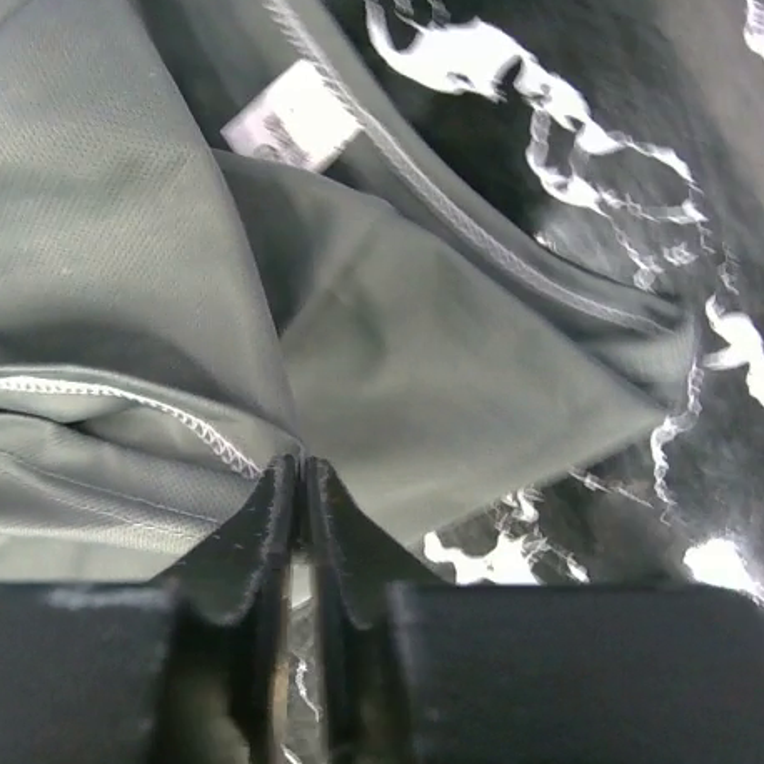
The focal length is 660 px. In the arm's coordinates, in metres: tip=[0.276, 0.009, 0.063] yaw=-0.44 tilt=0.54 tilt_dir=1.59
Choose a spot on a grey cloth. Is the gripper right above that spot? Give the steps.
Grey cloth: pixel (57, 319)
Spot straight below the gripper: (336, 406)
Error right in the picture ≈ -0.075 m
Error up in the picture ≈ 0.025 m
Picture right, in the arm's axes = (cos(yaw), sin(yaw)) = (cos(-0.44), sin(-0.44)) = (0.905, -0.426)
Picture up, in the arm's axes = (-sin(yaw), cos(yaw)) = (0.426, 0.905)
Move = error right × picture right + error up × picture up = -0.075 × (0.905, -0.426) + 0.025 × (0.426, 0.905) = (-0.057, 0.055) m
New position = tip + move = (0.276, 0.009) + (-0.057, 0.055) = (0.219, 0.064) m
Length of the move = √((-0.057)² + 0.055²) = 0.079 m
Lined up (within 0.02 m)? 0.079 ≥ 0.02, so no
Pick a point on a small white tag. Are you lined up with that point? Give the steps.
Small white tag: pixel (294, 124)
Spot straight below the gripper: (336, 406)
Error right in the picture ≈ -0.013 m
Error up in the picture ≈ 0.073 m
Picture right, in the arm's axes = (cos(yaw), sin(yaw)) = (cos(-0.44), sin(-0.44)) = (0.905, -0.426)
Picture up, in the arm's axes = (-sin(yaw), cos(yaw)) = (0.426, 0.905)
Move = error right × picture right + error up × picture up = -0.013 × (0.905, -0.426) + 0.073 × (0.426, 0.905) = (0.019, 0.072) m
New position = tip + move = (0.276, 0.009) + (0.019, 0.072) = (0.295, 0.081) m
Length of the move = √(0.019² + 0.072²) = 0.074 m
Lined up (within 0.02 m)? 0.074 ≥ 0.02, so no
